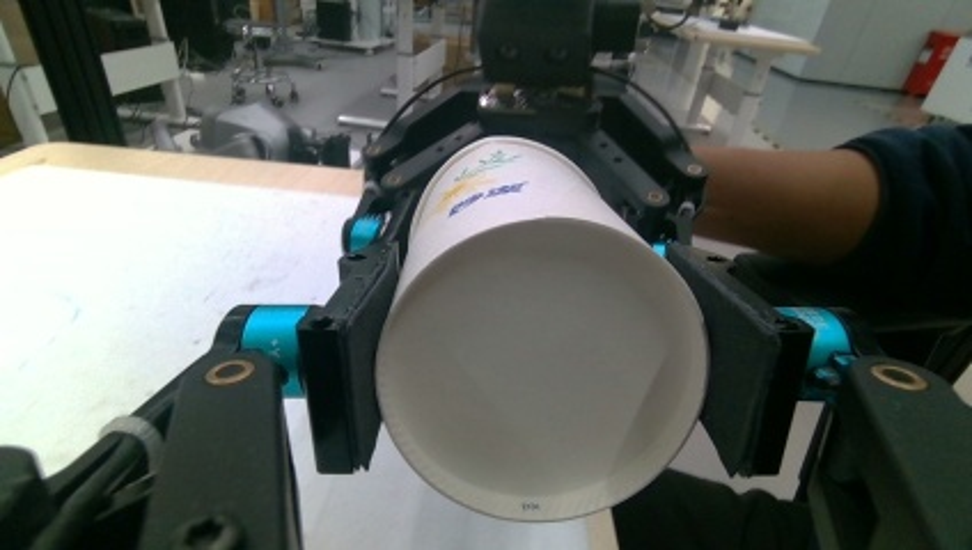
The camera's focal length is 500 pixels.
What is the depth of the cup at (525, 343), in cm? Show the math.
Actual size ~ 5.1 cm
Edges: (406, 457), (639, 236)
Apparent size = sqrt((639 - 406)**2 + (457 - 236)**2) = 321 px
Depth = focal length * actual size / apparent size = 500 * 5.1 / 321 = 7.9 cm
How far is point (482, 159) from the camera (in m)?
0.14
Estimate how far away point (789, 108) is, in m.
3.95
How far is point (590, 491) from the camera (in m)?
0.08
